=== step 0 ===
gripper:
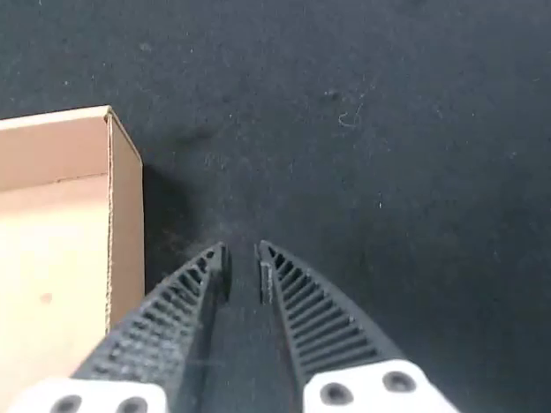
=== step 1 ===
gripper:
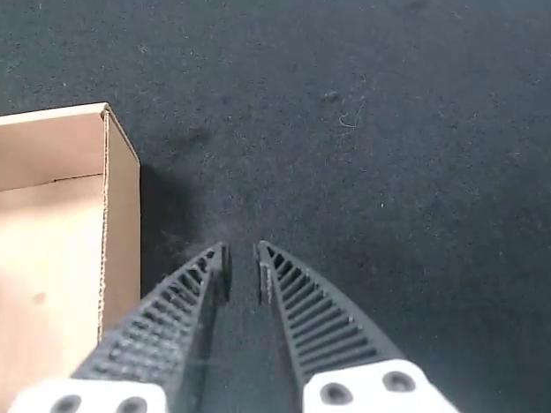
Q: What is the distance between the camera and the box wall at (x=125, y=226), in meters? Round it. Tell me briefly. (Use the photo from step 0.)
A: 0.19 m from the camera.
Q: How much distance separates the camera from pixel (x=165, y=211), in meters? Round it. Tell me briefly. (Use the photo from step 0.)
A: The depth is 0.23 m.
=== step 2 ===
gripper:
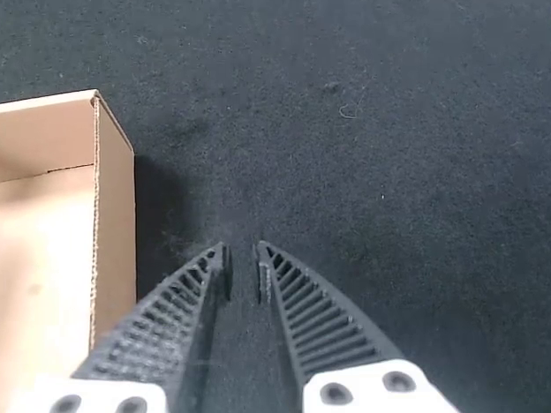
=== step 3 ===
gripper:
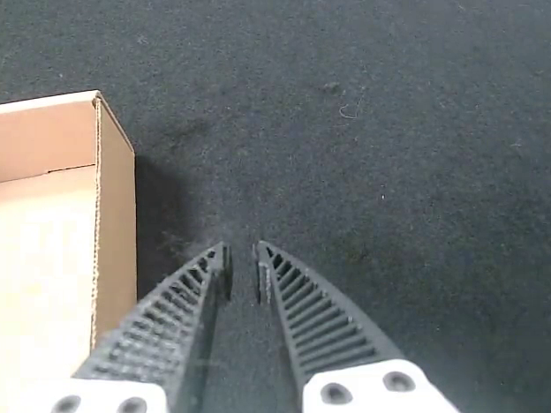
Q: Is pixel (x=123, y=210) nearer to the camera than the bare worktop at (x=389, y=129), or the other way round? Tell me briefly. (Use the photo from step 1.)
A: Pixel (x=123, y=210) is nearer.
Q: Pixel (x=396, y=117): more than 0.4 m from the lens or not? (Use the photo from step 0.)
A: no
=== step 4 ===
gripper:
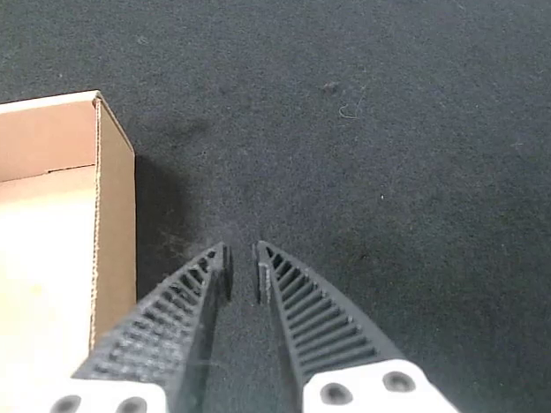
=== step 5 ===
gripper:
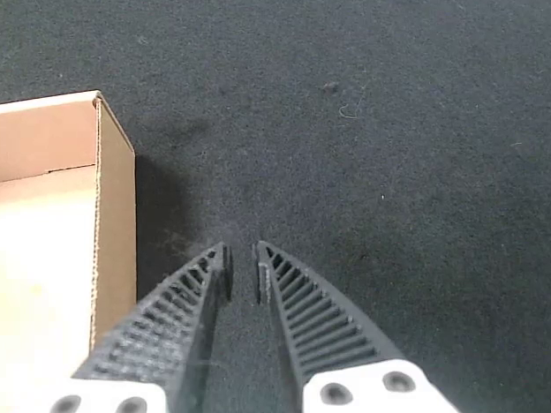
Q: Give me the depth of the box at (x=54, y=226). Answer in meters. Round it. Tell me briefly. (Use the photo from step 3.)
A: 0.22 m from the camera.
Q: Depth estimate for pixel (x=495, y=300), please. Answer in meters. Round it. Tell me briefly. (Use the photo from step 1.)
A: I'd estimate 0.19 m.
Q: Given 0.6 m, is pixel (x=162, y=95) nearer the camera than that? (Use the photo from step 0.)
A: yes
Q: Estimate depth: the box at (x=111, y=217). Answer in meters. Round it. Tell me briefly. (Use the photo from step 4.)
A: 0.18 m.
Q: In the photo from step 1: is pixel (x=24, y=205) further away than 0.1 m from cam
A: yes
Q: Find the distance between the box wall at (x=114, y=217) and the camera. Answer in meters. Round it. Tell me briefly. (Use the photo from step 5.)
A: Approximately 0.18 m.
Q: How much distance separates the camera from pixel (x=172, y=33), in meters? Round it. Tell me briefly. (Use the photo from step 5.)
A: It's 0.29 m away.
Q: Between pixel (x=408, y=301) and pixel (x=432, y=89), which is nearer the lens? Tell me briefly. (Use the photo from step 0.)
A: That would be pixel (x=408, y=301).
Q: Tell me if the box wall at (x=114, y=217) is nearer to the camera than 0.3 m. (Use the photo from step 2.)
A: yes
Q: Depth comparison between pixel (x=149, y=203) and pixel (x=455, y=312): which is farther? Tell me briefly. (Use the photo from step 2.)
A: Pixel (x=149, y=203), it's more distant.
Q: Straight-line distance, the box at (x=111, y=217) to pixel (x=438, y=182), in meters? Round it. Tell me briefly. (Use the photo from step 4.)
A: About 0.17 m.
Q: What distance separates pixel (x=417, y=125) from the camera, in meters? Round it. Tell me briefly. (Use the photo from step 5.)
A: That's 0.23 m.
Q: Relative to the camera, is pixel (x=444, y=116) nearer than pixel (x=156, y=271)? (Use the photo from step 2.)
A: no
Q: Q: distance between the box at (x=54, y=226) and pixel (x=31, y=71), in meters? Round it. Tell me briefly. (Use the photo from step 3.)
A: Best guess: 0.13 m.
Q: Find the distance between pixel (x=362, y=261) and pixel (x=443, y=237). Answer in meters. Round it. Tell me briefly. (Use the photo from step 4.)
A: approx 0.04 m
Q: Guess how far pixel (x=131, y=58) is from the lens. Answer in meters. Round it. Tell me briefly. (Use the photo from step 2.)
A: Pixel (x=131, y=58) sits about 0.28 m away.
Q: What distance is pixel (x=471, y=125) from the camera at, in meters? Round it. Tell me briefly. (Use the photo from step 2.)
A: That's 0.23 m.
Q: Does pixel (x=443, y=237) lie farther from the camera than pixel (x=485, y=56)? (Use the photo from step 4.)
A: no
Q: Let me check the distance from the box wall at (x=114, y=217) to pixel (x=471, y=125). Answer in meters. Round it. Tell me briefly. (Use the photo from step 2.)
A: About 0.20 m apart.
